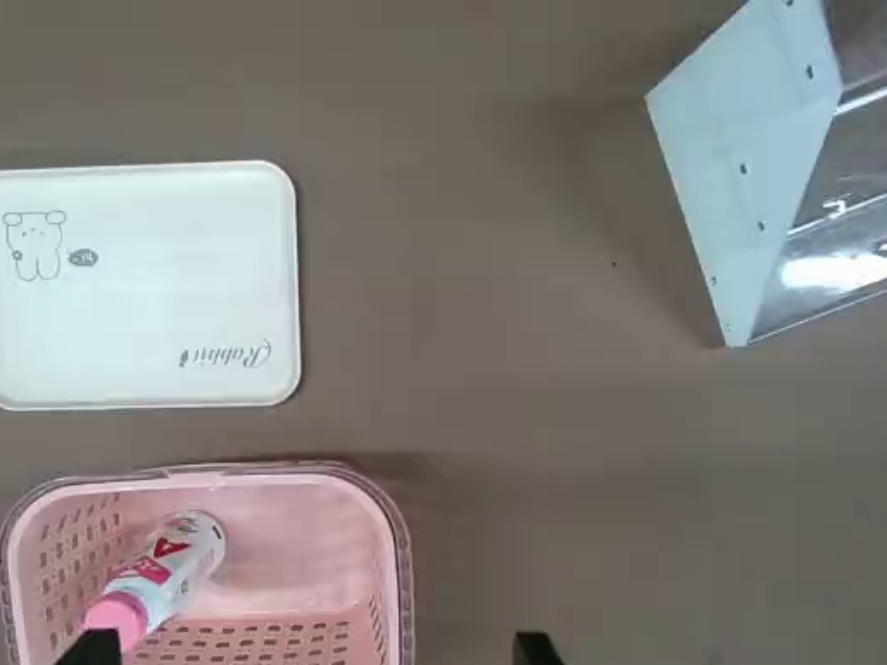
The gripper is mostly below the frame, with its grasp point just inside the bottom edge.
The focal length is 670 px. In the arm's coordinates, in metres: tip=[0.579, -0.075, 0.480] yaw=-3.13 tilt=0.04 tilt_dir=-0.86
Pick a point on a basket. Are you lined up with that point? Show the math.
Basket: pixel (382, 570)
Spot straight below the gripper: (369, 427)
Offset right in the picture ≈ 0.012 m
Offset up in the picture ≈ -0.095 m
Picture right, in the arm's axes = (cos(yaw), sin(yaw)) = (cos(-3.13), sin(-3.13)) = (-1.000, -0.012)
Picture up, in the arm's axes = (-sin(yaw), cos(yaw)) = (0.012, -1.000)
Move = offset right · picture right + offset up · picture up = 0.012 · (-1.000, -0.012) + (-0.095) · (0.012, -1.000) = (-0.013, 0.095) m
New position = tip + move = (0.579, -0.075) + (-0.013, 0.095) = (0.566, 0.020) m
Distance to move = √((-0.013)² + 0.095²) = 0.096 m
Lined up (within 0.02 m)? 0.096 ≥ 0.02, so no
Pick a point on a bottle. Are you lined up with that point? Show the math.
Bottle: pixel (154, 577)
Spot straight below the gripper: (369, 427)
Offset right in the picture ≈ -0.156 m
Offset up in the picture ≈ -0.095 m
Picture right, in the arm's axes = (cos(yaw), sin(yaw)) = (cos(-3.13), sin(-3.13)) = (-1.000, -0.012)
Picture up, in the arm's axes = (-sin(yaw), cos(yaw)) = (0.012, -1.000)
Move = offset right · picture right + offset up · picture up = -0.156 · (-1.000, -0.012) + (-0.095) · (0.012, -1.000) = (0.155, 0.097) m
New position = tip + move = (0.579, -0.075) + (0.155, 0.097) = (0.734, 0.022) m
Distance to move = √(0.155² + 0.097²) = 0.183 m
Lined up (within 0.02 m)? 0.183 ≥ 0.02, so no
